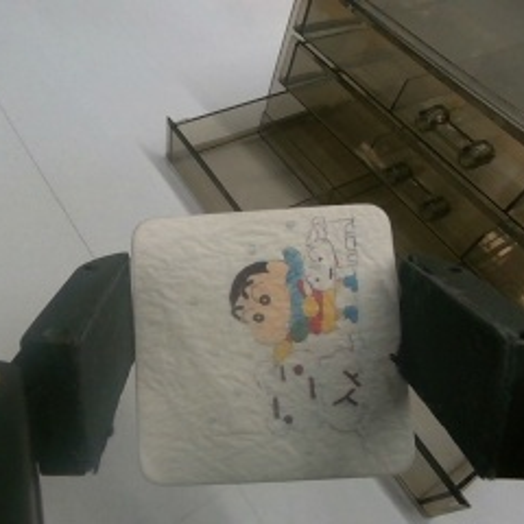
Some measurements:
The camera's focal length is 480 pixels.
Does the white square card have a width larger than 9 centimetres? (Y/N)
N
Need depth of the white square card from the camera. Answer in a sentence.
The white square card has a depth from the camera of 8.6 centimetres.
